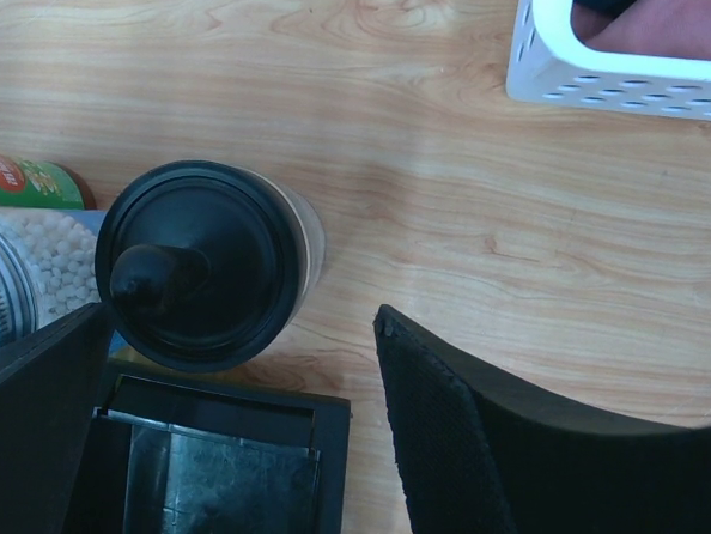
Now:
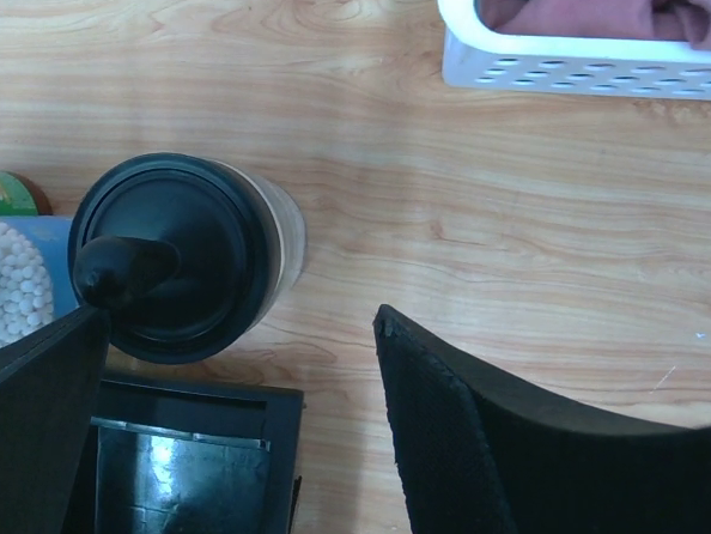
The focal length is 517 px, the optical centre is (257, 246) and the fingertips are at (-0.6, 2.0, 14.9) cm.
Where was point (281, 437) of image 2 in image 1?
[330, 446]
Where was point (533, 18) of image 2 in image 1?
[622, 36]
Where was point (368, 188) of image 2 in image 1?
[422, 198]
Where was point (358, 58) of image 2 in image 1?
[419, 66]
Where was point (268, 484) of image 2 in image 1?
[318, 494]
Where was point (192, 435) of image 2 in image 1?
[236, 439]
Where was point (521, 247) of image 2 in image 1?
[575, 265]
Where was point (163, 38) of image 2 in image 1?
[220, 36]
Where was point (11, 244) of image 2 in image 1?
[80, 239]
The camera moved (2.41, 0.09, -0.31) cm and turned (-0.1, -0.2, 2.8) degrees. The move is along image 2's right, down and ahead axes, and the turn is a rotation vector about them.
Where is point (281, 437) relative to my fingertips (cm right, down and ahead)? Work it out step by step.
Match in image 1: (330, 446)
Lens distortion: small
With the camera's turn undone = (330, 446) rotated by (0.1, 0.2, -2.8) degrees = (341, 441)
Shift in x = 341 - 281 = 60 px
Pixels from centre = 341 - 257 = 84 px
Depth = (focal length * move right - pixels from centre * move ahead) / shift = (517 * 2.41 - 84 * (-0.31)) / 60 = (1245.97 - (-26.04)) / 60 = 1272.01 / 60 = 21.2 cm
Right of the camera = (x - centre x) * depth / focal length = (281 - 257) * 21.2 / 517 = 1.0 cm
Down from the camera = (y - centre y) * depth / focal length = (437 - 246) * 21.2 / 517 = 7.8 cm
Offset = (right, down, depth) - fingertips = (1.0, 7.8, 21.2) - (-0.6, 2.0, 14.9) = (1.6, 5.8, 6.3) cm
If I closed now, would that point be between the fingertips? no
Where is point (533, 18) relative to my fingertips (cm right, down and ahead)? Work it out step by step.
Match in image 1: (622, 36)
Lens distortion: small
With the camera's turn undone = (622, 36) rotated by (0.1, 0.2, -2.8) degrees = (614, 17)
Shift in x = 614 - 533 = 81 px
Pixels from centre = 614 - 257 = 357 px
Depth = (focal length * move right - pixels from centre * move ahead) / shift = (517 * 2.41 - 357 * (-0.31)) / 81 = (1245.97 - (-110.67)) / 81 = 1356.64 / 81 = 16.7 cm
Right of the camera: about 9.0 cm
Down from the camera: about -7.5 cm
Offset = (right, down, depth) - fingertips = (9.0, -7.5, 16.7) - (-0.6, 2.0, 14.9) = (9.6, -9.5, 1.8) cm
If I closed now, would that point be between the fingertips? no
